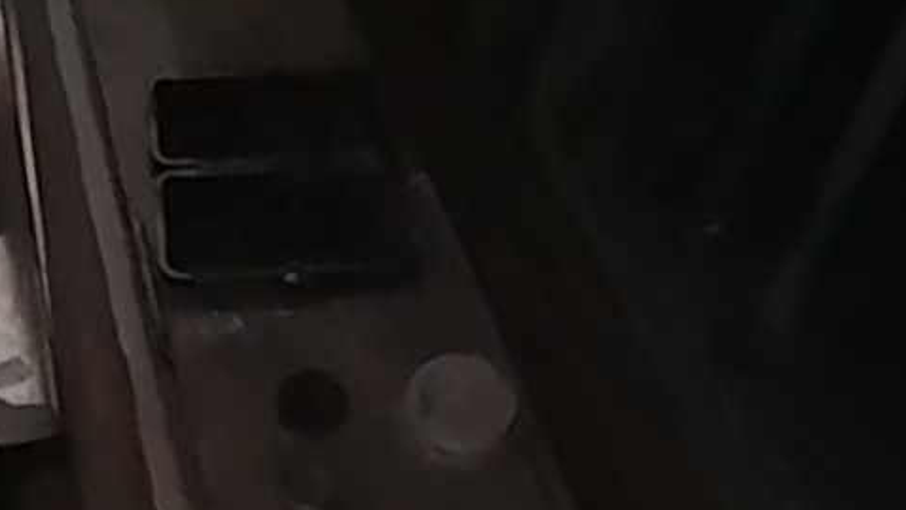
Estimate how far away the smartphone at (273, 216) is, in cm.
62.5
